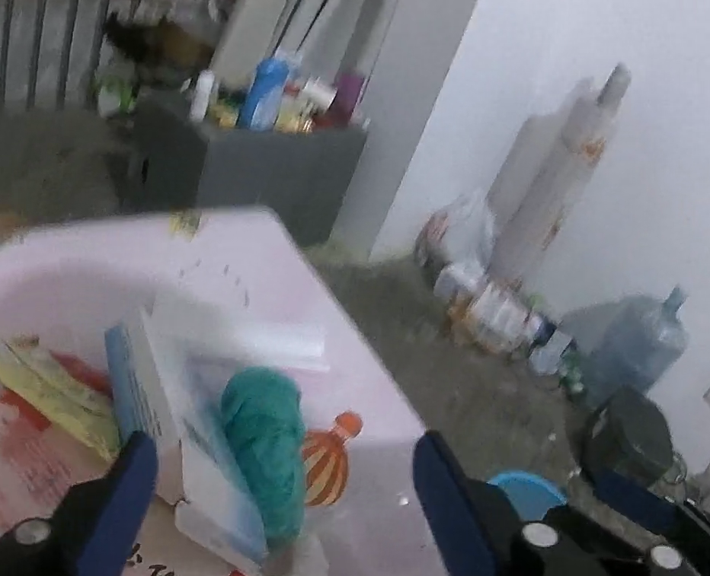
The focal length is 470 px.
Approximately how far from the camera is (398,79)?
4.304 feet

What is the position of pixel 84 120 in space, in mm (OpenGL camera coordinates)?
(-1138, 764, -1700)

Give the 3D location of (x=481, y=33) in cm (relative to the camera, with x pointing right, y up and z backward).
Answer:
(38.3, 72.5, -116.7)

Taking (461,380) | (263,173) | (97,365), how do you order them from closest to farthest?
1. (97,365)
2. (263,173)
3. (461,380)

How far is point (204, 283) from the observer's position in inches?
16.29

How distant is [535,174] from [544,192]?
15.8cm

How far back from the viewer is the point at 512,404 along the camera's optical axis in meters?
1.236

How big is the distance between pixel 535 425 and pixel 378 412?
3.282ft

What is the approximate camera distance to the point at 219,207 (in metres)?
1.053

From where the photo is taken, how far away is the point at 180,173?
3.267ft

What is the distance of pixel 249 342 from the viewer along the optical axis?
38.1cm

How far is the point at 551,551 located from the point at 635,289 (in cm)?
164.5

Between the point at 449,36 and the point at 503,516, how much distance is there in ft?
4.405

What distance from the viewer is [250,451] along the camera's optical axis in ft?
0.779

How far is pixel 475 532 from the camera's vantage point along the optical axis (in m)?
0.080

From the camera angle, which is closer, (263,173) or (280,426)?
(280,426)

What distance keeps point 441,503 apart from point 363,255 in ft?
4.765

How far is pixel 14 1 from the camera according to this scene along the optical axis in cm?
133.4

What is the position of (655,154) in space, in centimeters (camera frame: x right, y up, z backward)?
(101.1, 45.3, -127.6)

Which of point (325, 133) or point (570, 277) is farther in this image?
point (570, 277)

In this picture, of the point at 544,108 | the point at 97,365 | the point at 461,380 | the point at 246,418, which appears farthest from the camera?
the point at 544,108

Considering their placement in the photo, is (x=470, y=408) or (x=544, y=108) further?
(x=544, y=108)

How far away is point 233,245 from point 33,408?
1.056ft
